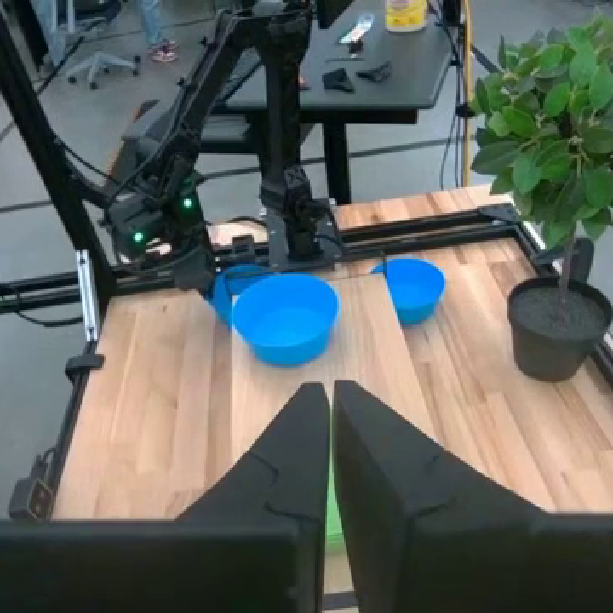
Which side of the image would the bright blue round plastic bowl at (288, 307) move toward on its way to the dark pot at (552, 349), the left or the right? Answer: Right.
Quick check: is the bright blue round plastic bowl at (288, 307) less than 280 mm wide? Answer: Yes.
